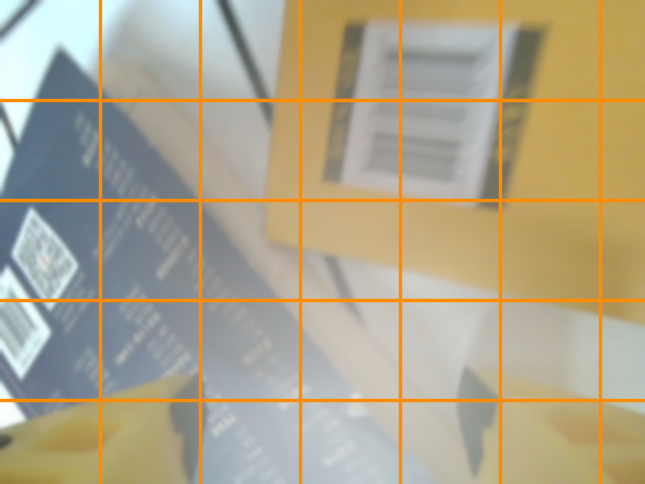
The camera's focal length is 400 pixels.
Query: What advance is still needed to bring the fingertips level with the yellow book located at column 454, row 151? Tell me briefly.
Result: 0.013 meters ahead.
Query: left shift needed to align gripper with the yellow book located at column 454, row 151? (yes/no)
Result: No
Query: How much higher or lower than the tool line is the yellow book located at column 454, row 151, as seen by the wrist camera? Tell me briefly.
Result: Jog 0.053 meters up.
